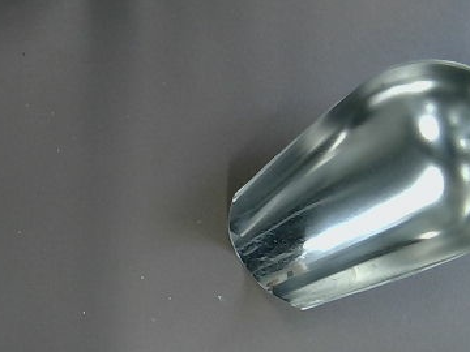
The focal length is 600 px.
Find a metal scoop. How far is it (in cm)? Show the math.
Location: (380, 183)
Edge pixels: (382, 71), (454, 259)
Span in the image = sqrt((454 - 382)^2 + (259 - 71)^2) = 201 px
Physical span ≈ 9.8 cm
Depth = focal length * physical span / span in the image = 600 * 9.8 / 201 = 29.3 cm
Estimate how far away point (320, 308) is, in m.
0.329
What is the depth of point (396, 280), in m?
0.329
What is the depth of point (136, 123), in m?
0.327
